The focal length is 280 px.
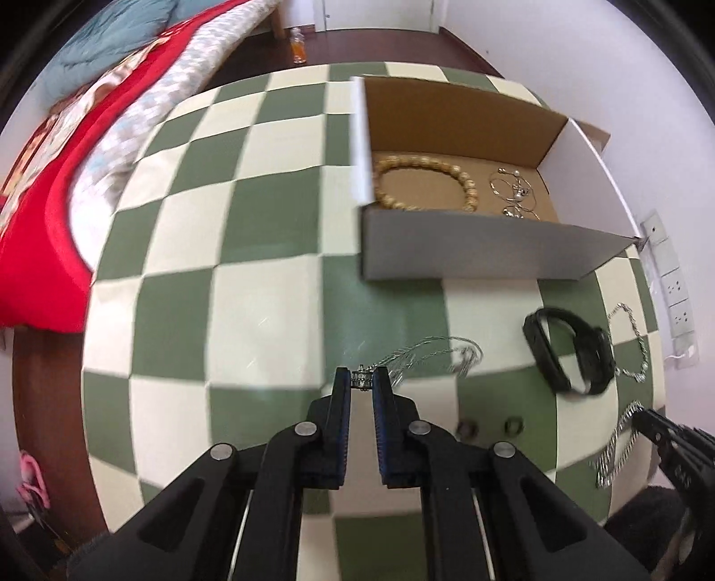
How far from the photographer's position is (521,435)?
139 mm

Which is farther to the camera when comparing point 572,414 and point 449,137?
point 449,137

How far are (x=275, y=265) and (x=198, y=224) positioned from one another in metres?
0.083

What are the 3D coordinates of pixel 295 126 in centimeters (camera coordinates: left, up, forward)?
(6.2, 16.9, 21.9)

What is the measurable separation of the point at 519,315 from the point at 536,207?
105 millimetres

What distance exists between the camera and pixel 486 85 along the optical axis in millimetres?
261

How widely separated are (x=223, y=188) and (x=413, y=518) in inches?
10.95

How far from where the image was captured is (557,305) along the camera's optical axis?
0.166 metres

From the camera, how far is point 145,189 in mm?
202

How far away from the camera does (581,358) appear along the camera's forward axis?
0.149m

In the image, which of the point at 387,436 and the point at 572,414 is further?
the point at 572,414

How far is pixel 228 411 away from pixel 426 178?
0.216m

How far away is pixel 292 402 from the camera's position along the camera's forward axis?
0.148m

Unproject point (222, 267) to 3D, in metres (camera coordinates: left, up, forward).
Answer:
(0.096, 0.025, 0.173)

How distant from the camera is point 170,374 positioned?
150 millimetres

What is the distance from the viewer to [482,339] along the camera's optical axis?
159mm

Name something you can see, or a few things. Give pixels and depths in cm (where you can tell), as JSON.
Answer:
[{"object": "open cardboard box", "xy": [483, 255], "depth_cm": 13.9}, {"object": "checkered bench", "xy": [179, 313], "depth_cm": 16.3}, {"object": "thin chain necklace", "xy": [467, 359]}, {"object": "beaded bracelet", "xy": [425, 188]}]

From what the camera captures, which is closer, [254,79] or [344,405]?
[344,405]
